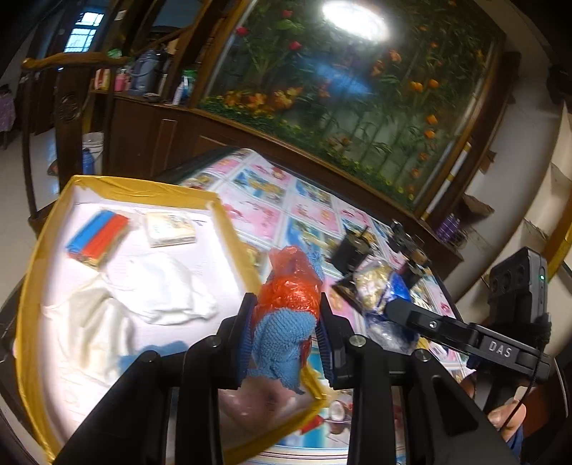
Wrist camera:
**Question:** From where this photo was taken, how far away is the spot at (240, 64)? Answer in centimetres.
**Answer:** 108.2 centimetres

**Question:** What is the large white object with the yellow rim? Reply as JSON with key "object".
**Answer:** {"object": "tray"}

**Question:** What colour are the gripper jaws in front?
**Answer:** Black

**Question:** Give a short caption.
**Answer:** Robot grippers sorting items at a table

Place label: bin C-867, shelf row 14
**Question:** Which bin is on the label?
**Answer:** The label says bin C-867.

